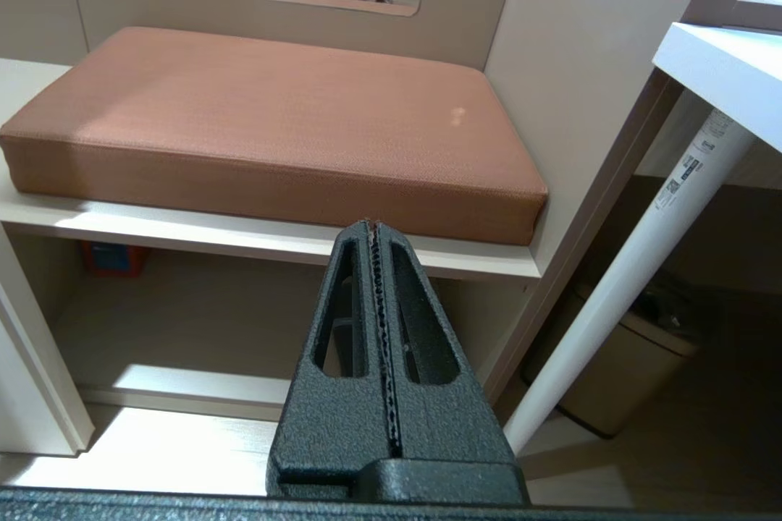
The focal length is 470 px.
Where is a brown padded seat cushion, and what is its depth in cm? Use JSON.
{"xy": [198, 121], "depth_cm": 59.8}
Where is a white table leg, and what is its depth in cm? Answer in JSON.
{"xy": [717, 149], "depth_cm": 38.4}
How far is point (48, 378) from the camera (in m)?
0.641
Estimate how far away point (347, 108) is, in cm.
67.0
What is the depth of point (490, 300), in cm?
73.1
